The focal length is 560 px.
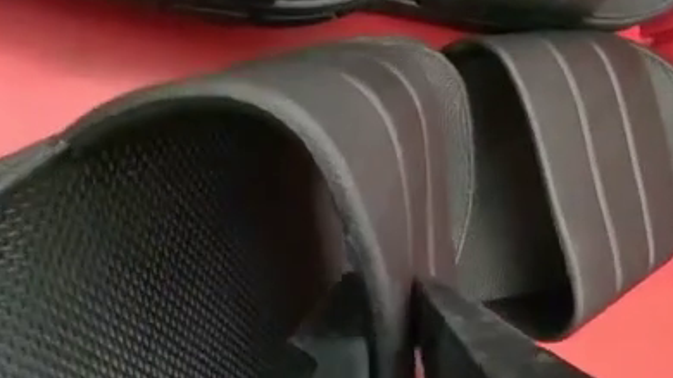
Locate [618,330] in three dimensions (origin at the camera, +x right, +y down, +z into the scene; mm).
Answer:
(126, 63, 245)

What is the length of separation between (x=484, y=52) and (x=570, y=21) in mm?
49

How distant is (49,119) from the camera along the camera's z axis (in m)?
0.163

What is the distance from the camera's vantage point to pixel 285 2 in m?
0.153

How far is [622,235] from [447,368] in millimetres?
141

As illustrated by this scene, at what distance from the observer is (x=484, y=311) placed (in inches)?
3.37

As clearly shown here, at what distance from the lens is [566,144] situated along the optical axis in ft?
0.605

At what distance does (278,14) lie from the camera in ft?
0.514

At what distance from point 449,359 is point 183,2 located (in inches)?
4.58

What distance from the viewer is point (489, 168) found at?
0.195 metres

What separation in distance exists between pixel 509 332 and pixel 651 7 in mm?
197

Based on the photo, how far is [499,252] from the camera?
0.649ft

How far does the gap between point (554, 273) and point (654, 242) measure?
0.141 ft

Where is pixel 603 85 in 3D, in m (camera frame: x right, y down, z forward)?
(0.095, -0.037, 0.197)

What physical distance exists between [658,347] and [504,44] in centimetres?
16.7

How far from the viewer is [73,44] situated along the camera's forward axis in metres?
0.166

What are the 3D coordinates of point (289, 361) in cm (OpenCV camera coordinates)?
(-0.6, 2.2, 7.0)

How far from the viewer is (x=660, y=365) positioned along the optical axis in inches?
9.90
